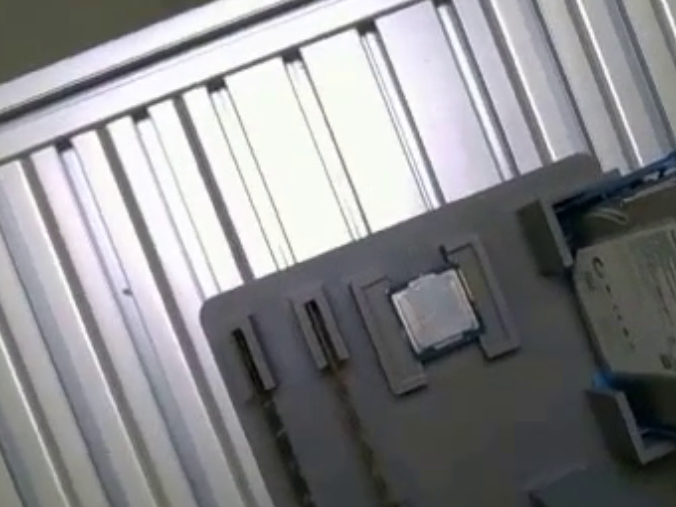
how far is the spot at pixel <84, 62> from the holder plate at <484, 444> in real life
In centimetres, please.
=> Best guess: 26.6cm.
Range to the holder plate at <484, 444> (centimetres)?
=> About 37.1cm from the camera.
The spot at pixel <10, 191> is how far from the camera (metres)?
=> The spot at pixel <10, 191> sits about 0.381m away.
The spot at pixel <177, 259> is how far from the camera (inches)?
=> I'd estimate 15.0in.
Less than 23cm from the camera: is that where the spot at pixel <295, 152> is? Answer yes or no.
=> No
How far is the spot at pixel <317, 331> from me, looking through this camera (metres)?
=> Around 0.354m.
